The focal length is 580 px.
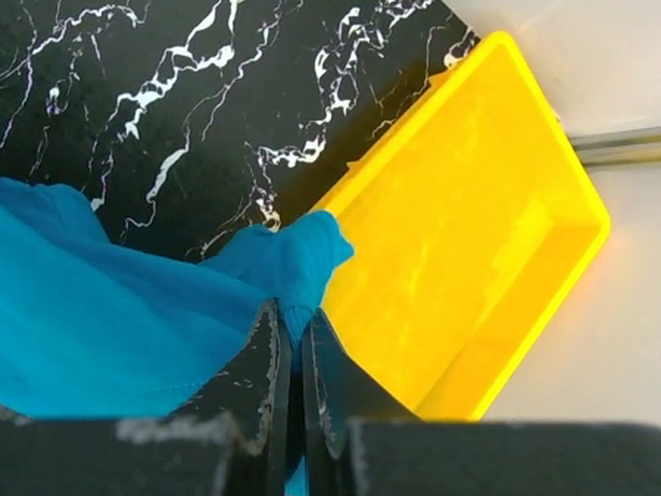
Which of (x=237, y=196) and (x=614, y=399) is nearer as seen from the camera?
(x=237, y=196)

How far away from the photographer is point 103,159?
40.7 centimetres

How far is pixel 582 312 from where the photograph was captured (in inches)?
23.11

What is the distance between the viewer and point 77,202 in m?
0.349

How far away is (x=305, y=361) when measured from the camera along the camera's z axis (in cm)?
10.2

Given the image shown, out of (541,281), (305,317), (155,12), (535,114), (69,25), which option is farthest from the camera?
(541,281)

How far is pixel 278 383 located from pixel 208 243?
370 millimetres

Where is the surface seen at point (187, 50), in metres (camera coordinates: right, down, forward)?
(-0.110, -0.151, 0.435)

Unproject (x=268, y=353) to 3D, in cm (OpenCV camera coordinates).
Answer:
(-1.1, 1.9, 10.3)

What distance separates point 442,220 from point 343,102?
15.3 centimetres

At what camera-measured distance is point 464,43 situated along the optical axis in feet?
1.897

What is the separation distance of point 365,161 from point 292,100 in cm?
8.1

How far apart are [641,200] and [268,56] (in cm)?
40.4

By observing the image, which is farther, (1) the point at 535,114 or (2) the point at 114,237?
(1) the point at 535,114

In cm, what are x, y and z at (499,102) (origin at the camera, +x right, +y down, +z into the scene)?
(16.5, -14.3, 56.9)

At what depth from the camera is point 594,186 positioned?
1.956 feet

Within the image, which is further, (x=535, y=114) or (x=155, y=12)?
(x=535, y=114)

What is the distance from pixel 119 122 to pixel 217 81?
84 millimetres

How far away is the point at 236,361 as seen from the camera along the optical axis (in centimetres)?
9.9

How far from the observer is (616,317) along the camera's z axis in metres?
0.558

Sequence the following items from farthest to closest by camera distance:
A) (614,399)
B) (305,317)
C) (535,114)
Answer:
(535,114), (614,399), (305,317)

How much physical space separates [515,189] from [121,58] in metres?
0.414

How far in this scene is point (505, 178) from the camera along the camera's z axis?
0.611m
